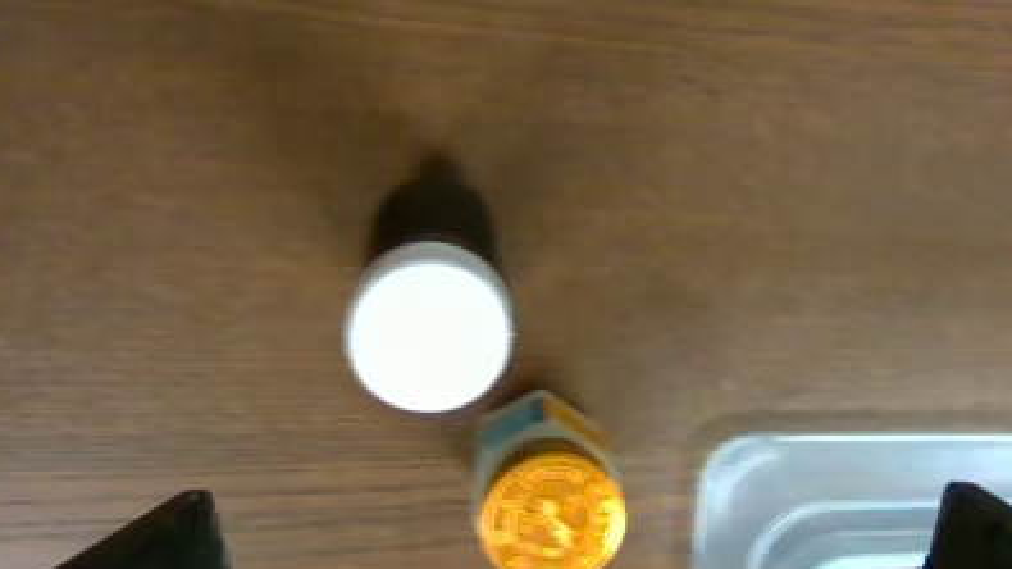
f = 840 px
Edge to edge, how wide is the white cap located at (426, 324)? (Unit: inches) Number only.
1.2
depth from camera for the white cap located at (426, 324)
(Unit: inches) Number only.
6.2
